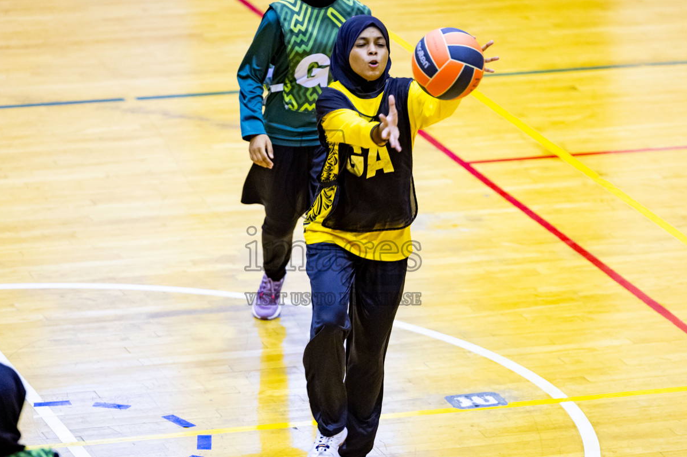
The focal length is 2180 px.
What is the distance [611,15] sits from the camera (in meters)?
21.6

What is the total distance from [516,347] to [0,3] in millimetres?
11414

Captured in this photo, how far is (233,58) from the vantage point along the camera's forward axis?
62.6 feet

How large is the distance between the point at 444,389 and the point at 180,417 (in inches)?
53.2

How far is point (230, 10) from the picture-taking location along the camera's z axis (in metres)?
21.3

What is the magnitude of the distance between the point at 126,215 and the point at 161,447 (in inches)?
181

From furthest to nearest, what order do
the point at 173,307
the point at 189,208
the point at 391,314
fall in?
1. the point at 189,208
2. the point at 173,307
3. the point at 391,314

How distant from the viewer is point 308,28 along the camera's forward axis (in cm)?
1022

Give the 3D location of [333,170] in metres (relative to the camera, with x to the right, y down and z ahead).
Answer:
(-0.04, -0.21, 8.12)

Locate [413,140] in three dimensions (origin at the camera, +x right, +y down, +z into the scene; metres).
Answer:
(0.26, -0.33, 7.99)

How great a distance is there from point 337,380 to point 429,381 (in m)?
2.32

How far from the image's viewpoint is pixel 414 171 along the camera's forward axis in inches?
604

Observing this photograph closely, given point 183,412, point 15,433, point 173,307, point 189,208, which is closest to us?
point 15,433

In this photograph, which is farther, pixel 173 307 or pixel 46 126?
pixel 46 126

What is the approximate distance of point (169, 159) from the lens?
1546cm

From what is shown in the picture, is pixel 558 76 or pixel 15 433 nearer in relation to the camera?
pixel 15 433

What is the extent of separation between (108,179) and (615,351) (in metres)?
4.85

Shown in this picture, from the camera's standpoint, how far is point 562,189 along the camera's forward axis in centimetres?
1482

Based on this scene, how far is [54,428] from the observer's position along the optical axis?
9.69 metres

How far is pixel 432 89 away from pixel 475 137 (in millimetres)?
8746

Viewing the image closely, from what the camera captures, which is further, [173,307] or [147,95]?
[147,95]

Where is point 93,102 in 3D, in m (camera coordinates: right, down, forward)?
(-1.99, -1.01, 17.30)

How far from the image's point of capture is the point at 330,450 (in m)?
8.81
